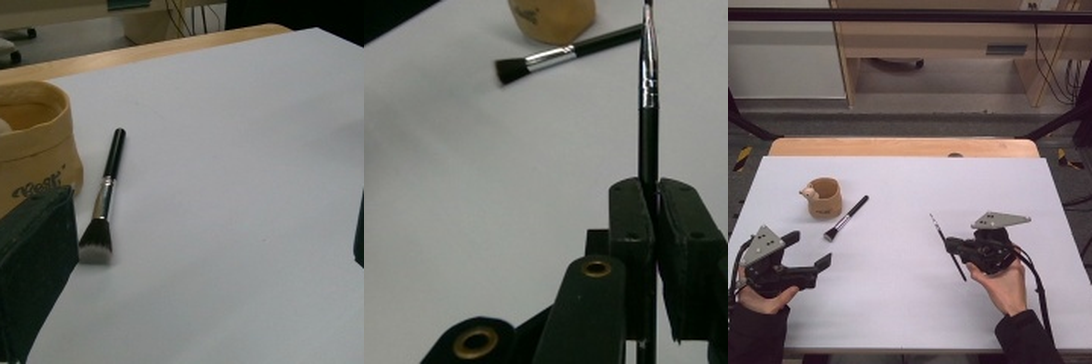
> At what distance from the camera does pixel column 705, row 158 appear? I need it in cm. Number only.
22.6
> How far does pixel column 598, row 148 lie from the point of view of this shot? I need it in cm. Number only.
26.4
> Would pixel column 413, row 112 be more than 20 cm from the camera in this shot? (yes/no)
Yes.
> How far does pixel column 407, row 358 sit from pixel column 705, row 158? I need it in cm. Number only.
21.0
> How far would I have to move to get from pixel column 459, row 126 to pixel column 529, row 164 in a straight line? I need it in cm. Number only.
9.0
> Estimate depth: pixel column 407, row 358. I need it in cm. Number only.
22.0
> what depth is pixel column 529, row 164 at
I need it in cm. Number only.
27.9
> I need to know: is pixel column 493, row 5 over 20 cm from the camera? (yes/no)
Yes.
